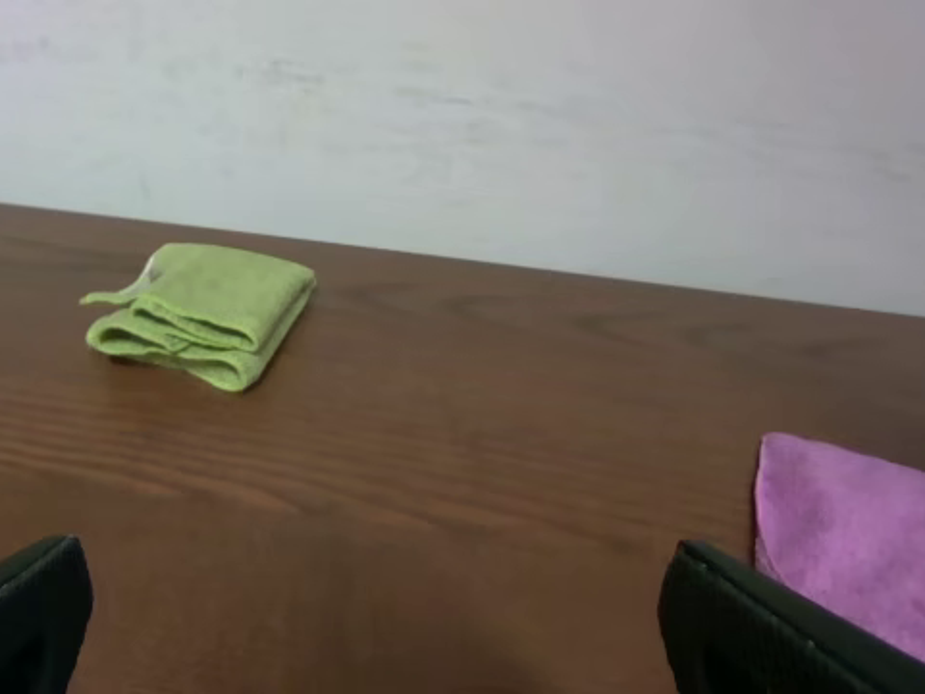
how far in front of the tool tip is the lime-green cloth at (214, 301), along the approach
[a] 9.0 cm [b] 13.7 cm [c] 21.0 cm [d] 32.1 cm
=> [d] 32.1 cm
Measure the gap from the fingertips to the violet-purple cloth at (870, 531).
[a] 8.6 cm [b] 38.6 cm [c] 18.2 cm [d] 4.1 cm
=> [b] 38.6 cm
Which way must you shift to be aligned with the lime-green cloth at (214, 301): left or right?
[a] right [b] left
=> [b] left
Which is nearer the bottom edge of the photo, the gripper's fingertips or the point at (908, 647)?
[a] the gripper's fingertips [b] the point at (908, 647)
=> [b] the point at (908, 647)
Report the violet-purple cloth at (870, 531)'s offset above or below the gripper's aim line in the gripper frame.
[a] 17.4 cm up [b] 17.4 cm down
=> [b] 17.4 cm down
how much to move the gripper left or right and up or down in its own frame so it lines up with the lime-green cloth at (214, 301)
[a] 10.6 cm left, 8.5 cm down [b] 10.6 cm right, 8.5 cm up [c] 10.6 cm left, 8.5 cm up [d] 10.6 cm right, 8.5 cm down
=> [a] 10.6 cm left, 8.5 cm down
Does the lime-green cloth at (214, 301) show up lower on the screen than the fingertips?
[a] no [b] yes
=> [a] no
